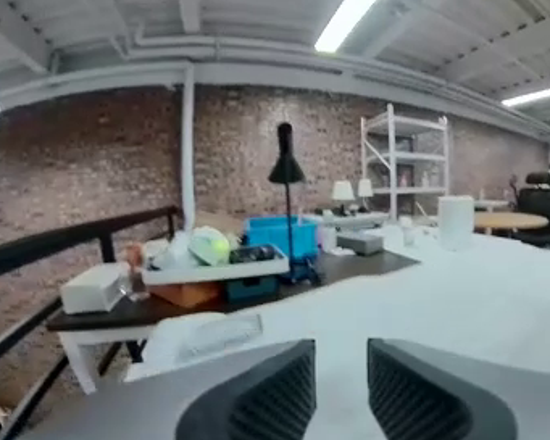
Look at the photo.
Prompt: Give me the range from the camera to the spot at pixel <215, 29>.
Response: 236.1 cm

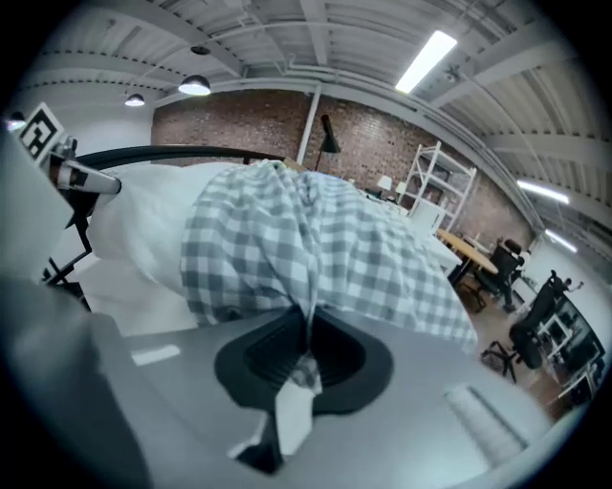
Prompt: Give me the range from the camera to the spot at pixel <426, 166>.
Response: 216.0 cm

